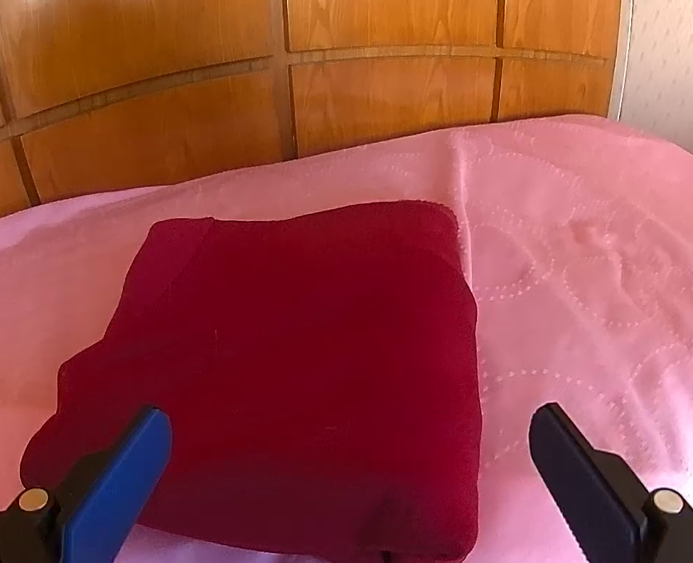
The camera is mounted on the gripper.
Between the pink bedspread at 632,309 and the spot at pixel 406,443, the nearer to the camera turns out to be the spot at pixel 406,443.
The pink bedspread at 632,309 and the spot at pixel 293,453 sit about 12.0in from each other.
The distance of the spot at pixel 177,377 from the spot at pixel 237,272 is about 3.0in.
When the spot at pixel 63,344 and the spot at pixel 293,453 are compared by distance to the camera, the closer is the spot at pixel 293,453.
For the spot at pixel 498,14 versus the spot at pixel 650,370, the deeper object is the spot at pixel 498,14.
